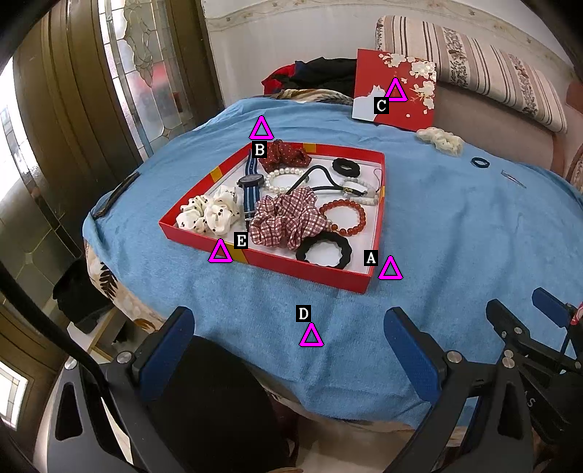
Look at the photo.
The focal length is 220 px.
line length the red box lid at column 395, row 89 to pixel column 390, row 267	0.540 m
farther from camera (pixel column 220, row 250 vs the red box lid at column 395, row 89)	the red box lid at column 395, row 89
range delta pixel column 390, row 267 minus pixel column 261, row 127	-0.341 m
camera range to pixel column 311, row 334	0.185 m
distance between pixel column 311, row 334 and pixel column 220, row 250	0.130 m
